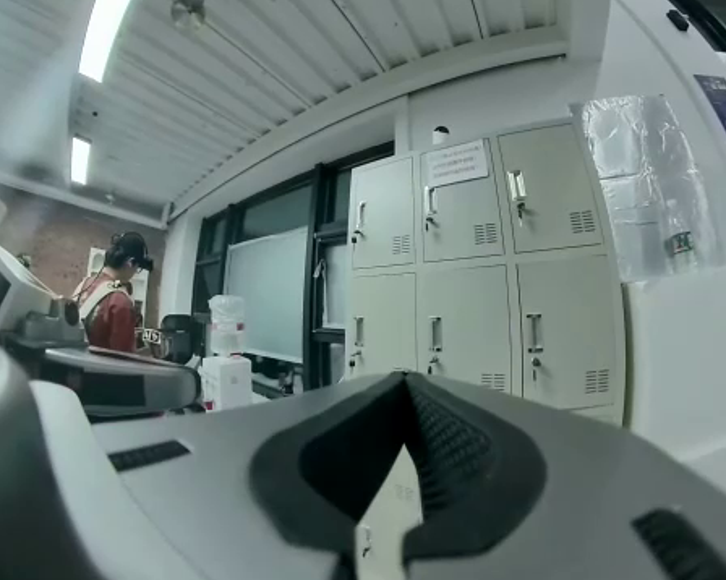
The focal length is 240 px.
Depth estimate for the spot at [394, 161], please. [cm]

roughly 87.5 cm

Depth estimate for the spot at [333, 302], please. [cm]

roughly 203.3 cm

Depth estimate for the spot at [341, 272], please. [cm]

roughly 200.4 cm

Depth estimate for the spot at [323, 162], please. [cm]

roughly 216.3 cm

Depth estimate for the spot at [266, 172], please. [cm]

roughly 238.9 cm

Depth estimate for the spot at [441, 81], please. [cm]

roughly 123.6 cm

